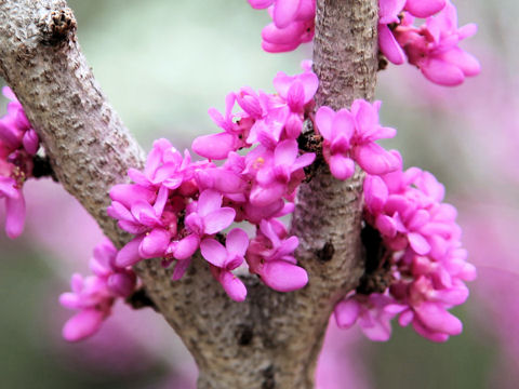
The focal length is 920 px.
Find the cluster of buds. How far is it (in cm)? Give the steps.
Location: (225, 191)
Opposite edges: (130, 265), (316, 77)
Apparent size = √((316 - 130)² + (265 - 77)²) = 264 px
Real size ≈ 4.3 cm
Depth = focal length × real size / apparent size = 920 × 4.3 / 264 = 15.0 cm
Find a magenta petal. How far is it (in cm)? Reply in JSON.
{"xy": [438, 319], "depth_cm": 16.8}
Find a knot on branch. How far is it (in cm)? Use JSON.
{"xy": [57, 26], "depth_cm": 14.8}
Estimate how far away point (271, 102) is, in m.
0.149
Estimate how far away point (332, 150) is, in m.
0.146
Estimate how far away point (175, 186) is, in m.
0.149
